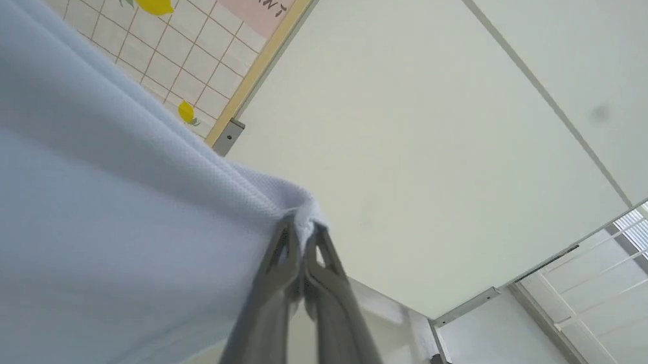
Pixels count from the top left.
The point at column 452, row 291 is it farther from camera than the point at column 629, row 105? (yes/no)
yes

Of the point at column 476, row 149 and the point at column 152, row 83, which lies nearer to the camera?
the point at column 152, row 83

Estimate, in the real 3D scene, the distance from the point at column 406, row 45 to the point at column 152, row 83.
53.0 centimetres

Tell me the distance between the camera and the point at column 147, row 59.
53.2 centimetres

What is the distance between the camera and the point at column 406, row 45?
72.9 centimetres

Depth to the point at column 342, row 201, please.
95.2 centimetres

